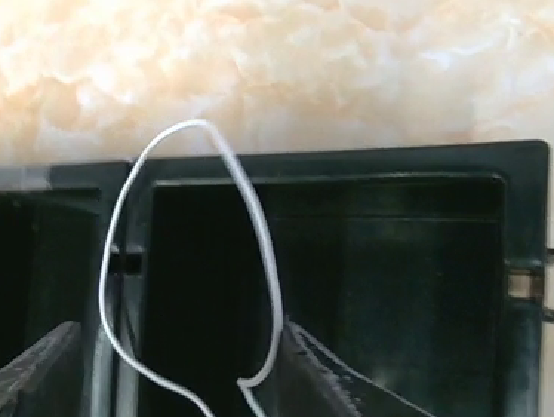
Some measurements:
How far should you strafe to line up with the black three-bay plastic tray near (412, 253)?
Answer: Right: 0.09 m
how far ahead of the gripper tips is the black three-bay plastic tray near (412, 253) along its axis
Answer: 0.06 m
